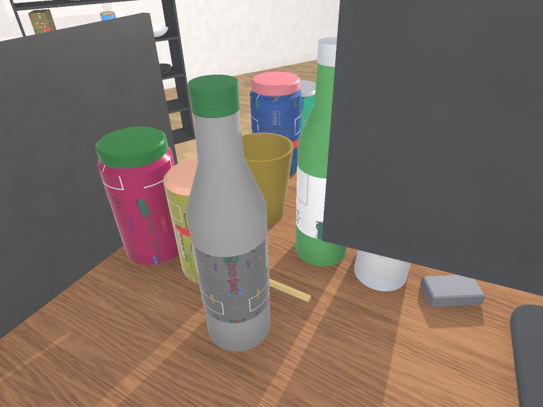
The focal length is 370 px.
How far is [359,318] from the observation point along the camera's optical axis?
14.21 inches

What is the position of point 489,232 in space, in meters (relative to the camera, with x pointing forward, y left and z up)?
(0.243, -0.142, -0.019)

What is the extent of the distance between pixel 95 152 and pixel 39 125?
127 mm

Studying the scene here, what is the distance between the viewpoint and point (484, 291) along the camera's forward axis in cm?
38.6

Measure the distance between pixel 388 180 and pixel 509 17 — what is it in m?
0.109

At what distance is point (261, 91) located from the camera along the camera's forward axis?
19.75 inches

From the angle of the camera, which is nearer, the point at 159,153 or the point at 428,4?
the point at 428,4

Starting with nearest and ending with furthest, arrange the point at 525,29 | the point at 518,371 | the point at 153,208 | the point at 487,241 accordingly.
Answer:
the point at 525,29
the point at 487,241
the point at 518,371
the point at 153,208

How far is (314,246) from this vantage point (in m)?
0.405

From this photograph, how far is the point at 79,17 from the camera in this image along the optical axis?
94.64 inches

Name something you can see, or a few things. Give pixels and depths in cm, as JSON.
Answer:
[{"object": "jar", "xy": [277, 107], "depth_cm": 50.6}, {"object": "bottle", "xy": [227, 220], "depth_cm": 25.3}, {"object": "block", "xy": [451, 291], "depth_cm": 36.7}]

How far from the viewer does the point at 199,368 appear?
322mm

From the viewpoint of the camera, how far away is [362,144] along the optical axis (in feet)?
0.803

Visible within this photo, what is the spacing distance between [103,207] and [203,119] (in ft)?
2.262

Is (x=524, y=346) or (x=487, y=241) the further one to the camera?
(x=524, y=346)

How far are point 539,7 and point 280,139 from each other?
1.040 ft

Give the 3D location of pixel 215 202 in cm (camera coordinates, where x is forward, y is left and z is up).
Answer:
(25.0, 3.7, 0.1)

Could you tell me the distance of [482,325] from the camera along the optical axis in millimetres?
351
